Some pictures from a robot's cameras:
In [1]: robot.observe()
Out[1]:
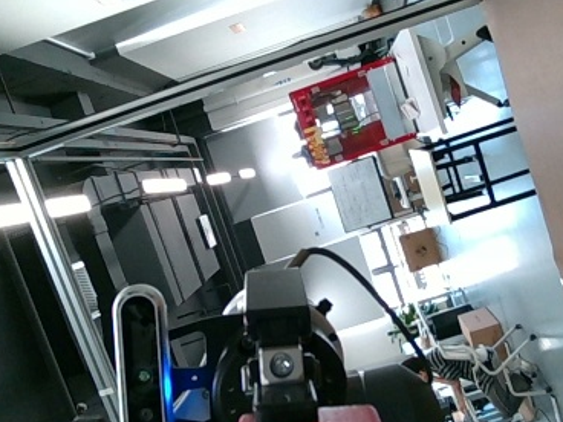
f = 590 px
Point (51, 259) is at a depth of 4.9 ft.
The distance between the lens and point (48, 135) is 4.8 ft.
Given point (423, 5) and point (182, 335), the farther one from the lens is point (423, 5).
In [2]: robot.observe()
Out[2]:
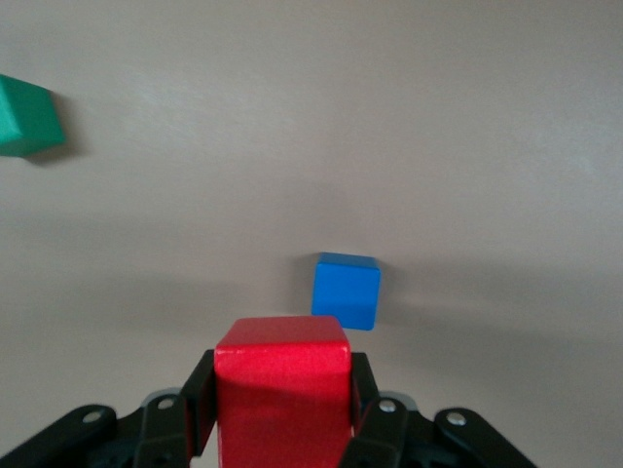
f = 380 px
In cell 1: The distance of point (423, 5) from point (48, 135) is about 3.1 ft.
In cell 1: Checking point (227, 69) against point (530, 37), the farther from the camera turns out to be point (227, 69).
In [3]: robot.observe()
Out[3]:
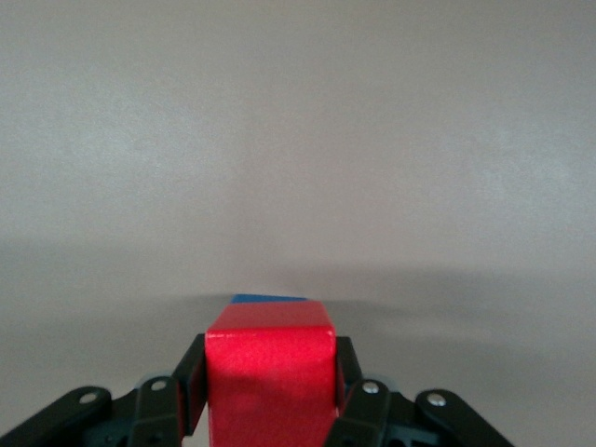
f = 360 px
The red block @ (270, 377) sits 0.5 ft from the camera.
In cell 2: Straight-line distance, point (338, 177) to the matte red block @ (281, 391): 0.7 ft.
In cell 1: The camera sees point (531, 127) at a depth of 4.3 ft.
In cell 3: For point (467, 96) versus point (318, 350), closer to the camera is point (318, 350).
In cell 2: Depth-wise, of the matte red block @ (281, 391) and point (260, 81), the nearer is the matte red block @ (281, 391).
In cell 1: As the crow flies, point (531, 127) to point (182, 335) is 3.9 ft.
